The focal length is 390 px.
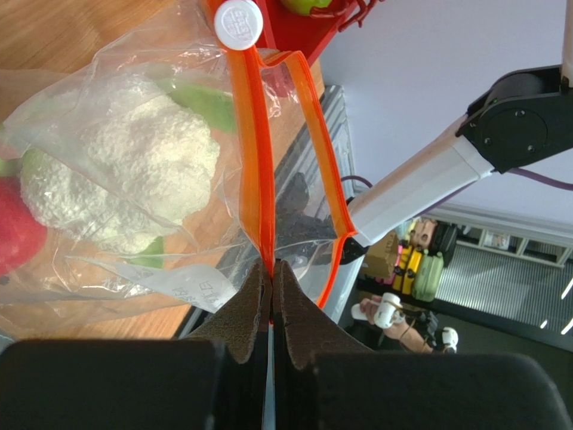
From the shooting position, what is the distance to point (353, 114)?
2.574ft

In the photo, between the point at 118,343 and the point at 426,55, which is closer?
the point at 118,343

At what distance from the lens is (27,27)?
0.245 meters

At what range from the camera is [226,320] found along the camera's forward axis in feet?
0.284

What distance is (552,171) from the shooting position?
719mm

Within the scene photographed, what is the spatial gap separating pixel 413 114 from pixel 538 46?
21.4cm

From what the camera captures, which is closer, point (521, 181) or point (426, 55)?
point (426, 55)

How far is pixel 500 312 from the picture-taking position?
3891 mm

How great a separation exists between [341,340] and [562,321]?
180.19 inches

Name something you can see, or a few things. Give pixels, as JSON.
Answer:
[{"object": "white cauliflower", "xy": [129, 170]}, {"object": "orange zipper", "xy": [256, 161]}]

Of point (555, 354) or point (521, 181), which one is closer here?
point (521, 181)

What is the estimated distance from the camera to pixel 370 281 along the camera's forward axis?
14.271ft

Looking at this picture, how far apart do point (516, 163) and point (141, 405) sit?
40.6 cm

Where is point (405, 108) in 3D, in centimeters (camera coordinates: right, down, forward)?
(22.0, -19.7, 72.7)

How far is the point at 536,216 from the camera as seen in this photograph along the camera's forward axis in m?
0.817

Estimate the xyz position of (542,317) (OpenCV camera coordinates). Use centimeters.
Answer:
(246.2, 98.8, 377.3)

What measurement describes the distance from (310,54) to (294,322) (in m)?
0.411

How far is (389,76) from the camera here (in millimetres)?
684
